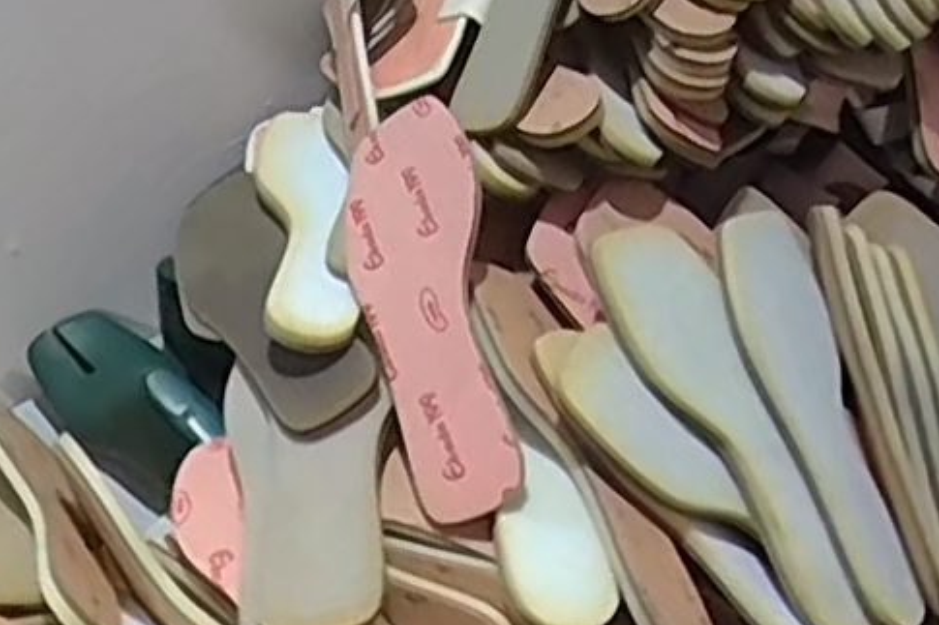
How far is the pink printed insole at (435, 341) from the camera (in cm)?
63.1
